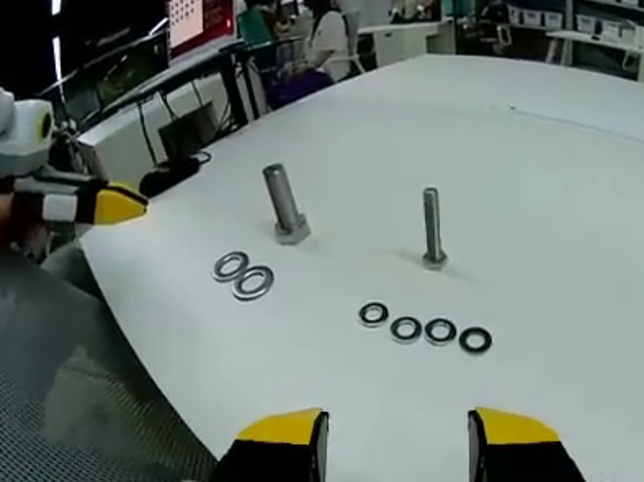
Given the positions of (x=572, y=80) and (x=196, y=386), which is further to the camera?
(x=572, y=80)

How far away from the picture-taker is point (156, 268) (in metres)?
0.336

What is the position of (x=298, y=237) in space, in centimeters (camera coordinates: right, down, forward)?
(-2.1, -0.3, 30.0)

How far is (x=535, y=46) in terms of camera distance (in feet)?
11.787

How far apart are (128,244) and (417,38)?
3.835m

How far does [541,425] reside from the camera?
77mm

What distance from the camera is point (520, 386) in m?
0.147

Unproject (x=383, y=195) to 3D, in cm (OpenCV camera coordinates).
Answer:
(5.9, -4.5, 33.1)

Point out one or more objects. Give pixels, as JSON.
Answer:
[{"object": "mesh chair", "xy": [66, 445]}]

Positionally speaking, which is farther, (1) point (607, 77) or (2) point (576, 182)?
(1) point (607, 77)

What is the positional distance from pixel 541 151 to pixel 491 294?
0.251m

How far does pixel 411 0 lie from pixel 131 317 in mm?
5001

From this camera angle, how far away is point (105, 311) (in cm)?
31.3

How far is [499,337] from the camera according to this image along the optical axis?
17.5cm

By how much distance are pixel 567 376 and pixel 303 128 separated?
1.765 feet

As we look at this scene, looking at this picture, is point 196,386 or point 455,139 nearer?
point 196,386

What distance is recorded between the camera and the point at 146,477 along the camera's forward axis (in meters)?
0.153

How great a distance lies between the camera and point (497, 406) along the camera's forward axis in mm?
143
